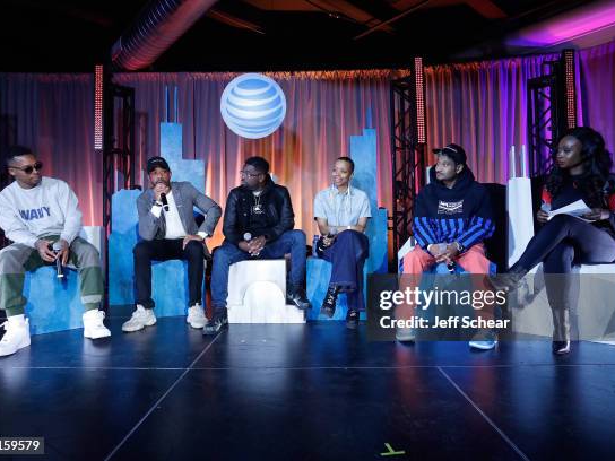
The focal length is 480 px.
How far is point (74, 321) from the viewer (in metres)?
3.10

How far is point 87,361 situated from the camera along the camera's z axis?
2.23 m

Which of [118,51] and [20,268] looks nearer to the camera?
[20,268]

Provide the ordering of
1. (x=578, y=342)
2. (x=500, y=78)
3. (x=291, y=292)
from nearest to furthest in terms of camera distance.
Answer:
(x=578, y=342) < (x=291, y=292) < (x=500, y=78)

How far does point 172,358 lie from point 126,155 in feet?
15.3

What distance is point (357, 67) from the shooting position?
6.99m

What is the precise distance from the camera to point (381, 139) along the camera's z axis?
7156mm

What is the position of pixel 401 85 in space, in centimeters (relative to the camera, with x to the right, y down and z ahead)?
(120, -185, 615)

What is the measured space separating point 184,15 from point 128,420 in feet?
13.7

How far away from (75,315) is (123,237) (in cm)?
91

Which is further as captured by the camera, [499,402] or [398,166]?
[398,166]

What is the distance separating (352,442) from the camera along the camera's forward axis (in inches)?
51.0

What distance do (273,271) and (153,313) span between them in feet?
2.75

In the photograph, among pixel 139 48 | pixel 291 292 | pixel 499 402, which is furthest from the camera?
pixel 139 48

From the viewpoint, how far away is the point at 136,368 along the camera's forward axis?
2.08 meters

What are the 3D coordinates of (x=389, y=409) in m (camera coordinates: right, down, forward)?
(0.26, 0.57, 1.54)

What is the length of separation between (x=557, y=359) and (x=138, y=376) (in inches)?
72.1

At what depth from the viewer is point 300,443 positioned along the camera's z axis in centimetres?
129

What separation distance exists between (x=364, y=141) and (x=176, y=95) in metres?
4.15

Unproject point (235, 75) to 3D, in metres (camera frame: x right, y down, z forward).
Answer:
(-1.05, -2.28, 7.06)

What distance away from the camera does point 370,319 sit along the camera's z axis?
310 cm

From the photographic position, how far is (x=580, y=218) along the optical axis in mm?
2502

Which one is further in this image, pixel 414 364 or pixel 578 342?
pixel 578 342
